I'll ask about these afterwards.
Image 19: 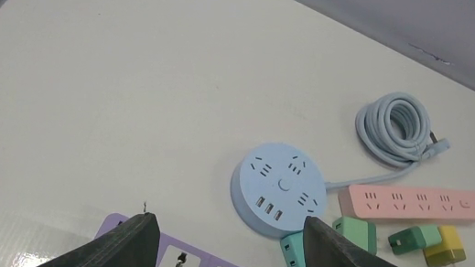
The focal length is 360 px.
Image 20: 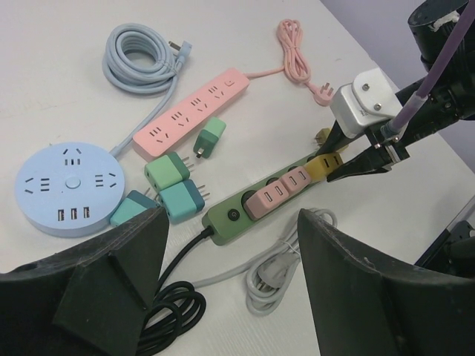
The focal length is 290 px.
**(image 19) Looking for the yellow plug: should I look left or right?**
right

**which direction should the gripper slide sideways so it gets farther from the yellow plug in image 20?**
left

